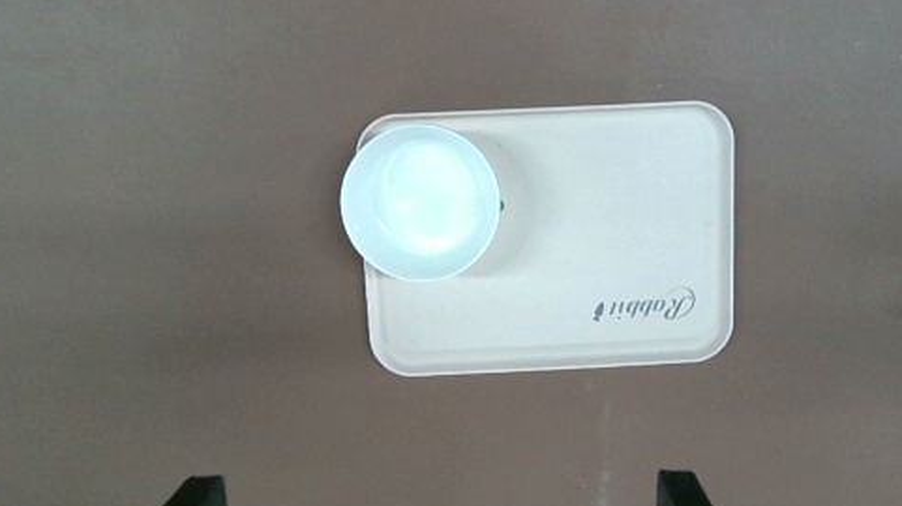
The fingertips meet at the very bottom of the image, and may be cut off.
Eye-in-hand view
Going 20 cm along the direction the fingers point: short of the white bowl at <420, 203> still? Yes
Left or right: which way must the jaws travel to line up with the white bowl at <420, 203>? Left
